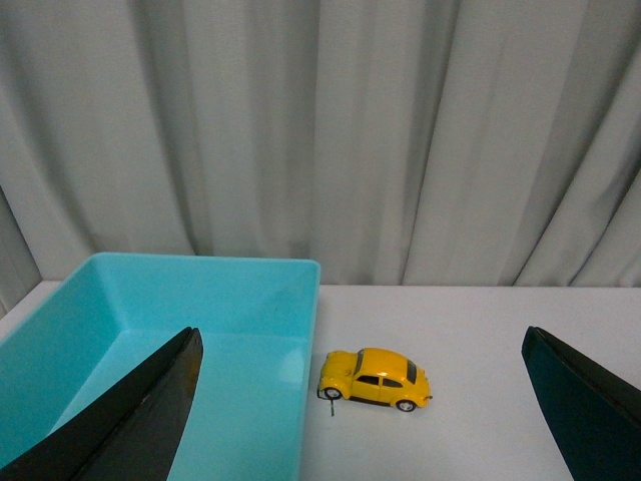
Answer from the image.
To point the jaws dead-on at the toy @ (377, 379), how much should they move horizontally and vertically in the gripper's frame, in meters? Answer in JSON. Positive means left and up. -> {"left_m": -0.04, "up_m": -0.22}
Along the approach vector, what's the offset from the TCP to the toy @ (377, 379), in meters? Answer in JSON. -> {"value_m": 0.18}
